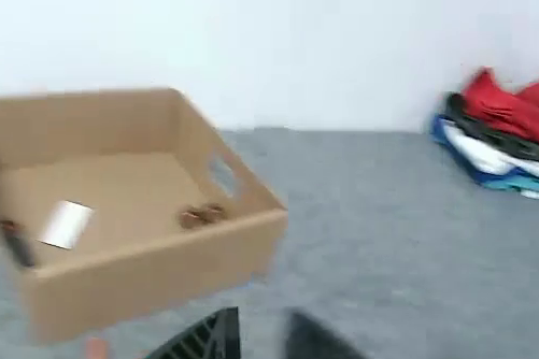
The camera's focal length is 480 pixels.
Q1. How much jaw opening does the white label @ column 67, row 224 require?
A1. roughly 2.7cm

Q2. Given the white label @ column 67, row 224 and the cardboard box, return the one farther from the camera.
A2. the cardboard box

